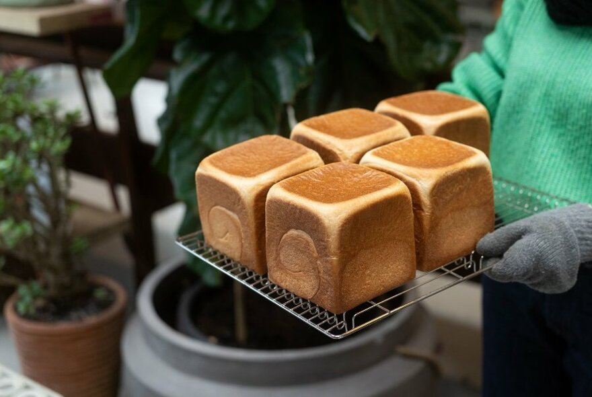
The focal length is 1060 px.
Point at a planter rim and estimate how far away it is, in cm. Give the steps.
Position in the image: (243, 352)
Edge pixels: (140, 315), (412, 315)
Span in the image = 412 − 140 = 272 px
Physical span ≈ 37.9 cm
Distance from the camera = focal length × physical span / span in the image = 1060 × 37.9 / 272 = 147.7 cm
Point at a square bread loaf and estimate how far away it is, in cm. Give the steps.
Position in the image: (340, 235)
Edge pixels: (267, 236), (412, 233)
Span in the image = √((412 − 267)² + (236 − 233)²) = 145 px
Physical span ≈ 13.3 cm
Distance from the camera = focal length × physical span / span in the image = 1060 × 13.3 / 145 = 97.2 cm
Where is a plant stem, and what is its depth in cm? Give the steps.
Position in the image: (239, 314)
Edge pixels: (237, 281), (241, 345)
Span in the image = √((241 − 237)² + (345 − 281)²) = 64 px
Physical span ≈ 9.6 cm
Distance from the camera = focal length × physical span / span in the image = 1060 × 9.6 / 64 = 159.0 cm
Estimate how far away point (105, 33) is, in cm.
197.5
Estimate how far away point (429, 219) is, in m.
1.009
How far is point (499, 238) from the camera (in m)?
0.974
